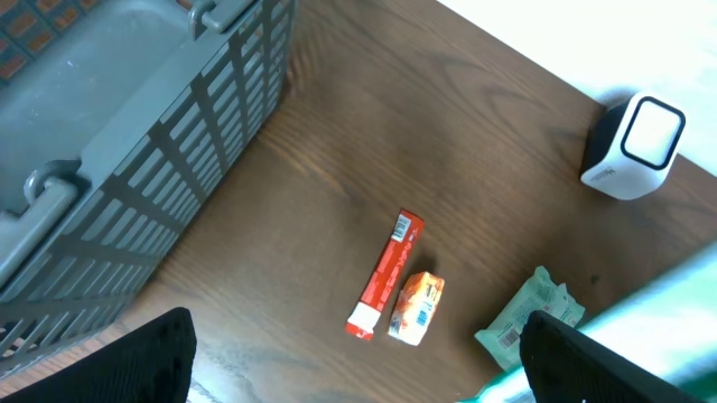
> Please estimate how far the grey basket at x=110, y=212 lies ahead of the gripper tips along its pointing axis.
11.5 centimeters
> Horizontal alignment with the grey basket at x=110, y=212 requires moving which way, left or right?
Left
